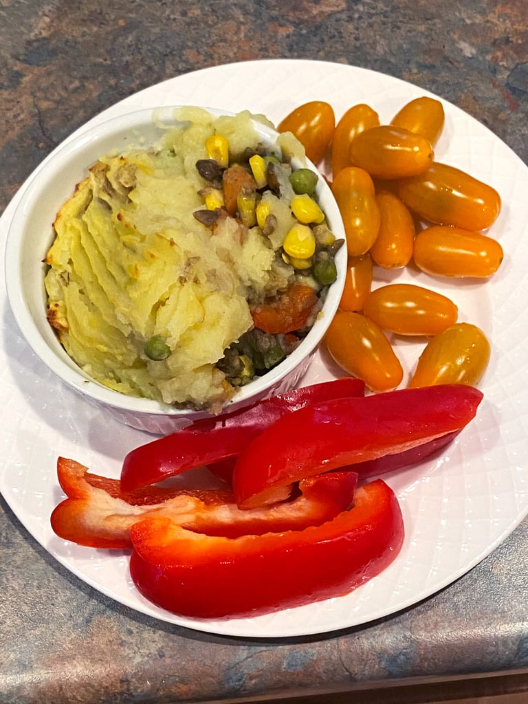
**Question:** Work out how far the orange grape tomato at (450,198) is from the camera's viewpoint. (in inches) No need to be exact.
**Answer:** 14 in, roughly.

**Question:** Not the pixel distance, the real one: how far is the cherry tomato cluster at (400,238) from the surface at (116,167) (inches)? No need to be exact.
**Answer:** approx 4 in

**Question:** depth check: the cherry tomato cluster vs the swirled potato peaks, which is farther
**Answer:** The cherry tomato cluster is farther.

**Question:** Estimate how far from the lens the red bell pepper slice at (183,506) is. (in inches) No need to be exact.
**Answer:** It's roughly 13 in from the lens.

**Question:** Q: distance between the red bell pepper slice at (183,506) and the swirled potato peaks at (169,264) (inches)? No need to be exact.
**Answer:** Straight line: 3 in.

